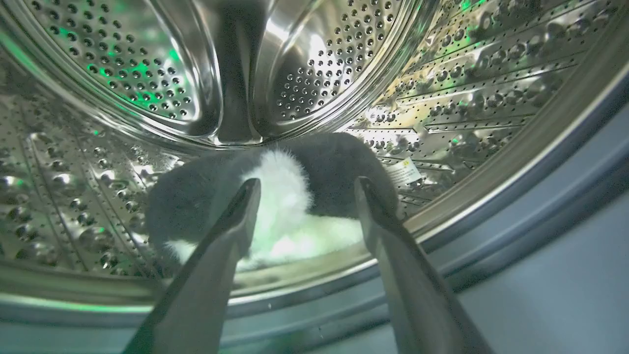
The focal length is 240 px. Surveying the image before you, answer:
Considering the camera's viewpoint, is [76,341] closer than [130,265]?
Yes

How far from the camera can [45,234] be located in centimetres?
11.8

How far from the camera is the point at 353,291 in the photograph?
0.465 feet

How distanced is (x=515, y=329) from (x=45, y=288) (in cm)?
21.0

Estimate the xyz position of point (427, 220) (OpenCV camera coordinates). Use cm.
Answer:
(7.2, 3.1, 15.1)

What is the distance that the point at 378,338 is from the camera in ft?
0.400

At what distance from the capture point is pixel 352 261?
0.500 feet

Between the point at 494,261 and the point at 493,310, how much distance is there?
0.024 metres

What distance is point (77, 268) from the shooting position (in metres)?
0.118

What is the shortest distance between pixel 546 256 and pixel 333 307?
4.23 inches

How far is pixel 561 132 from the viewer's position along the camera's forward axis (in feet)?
0.383

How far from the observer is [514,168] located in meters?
0.130

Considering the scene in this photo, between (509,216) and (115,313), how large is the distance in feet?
0.675

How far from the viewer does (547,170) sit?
0.118 metres

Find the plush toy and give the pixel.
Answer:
[280, 199]

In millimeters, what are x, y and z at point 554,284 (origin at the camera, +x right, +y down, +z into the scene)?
(103, 49, 97)

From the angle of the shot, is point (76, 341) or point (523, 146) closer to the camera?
point (76, 341)
